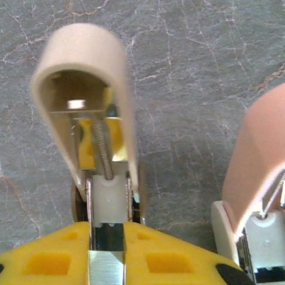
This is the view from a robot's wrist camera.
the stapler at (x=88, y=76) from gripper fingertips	5.8 cm
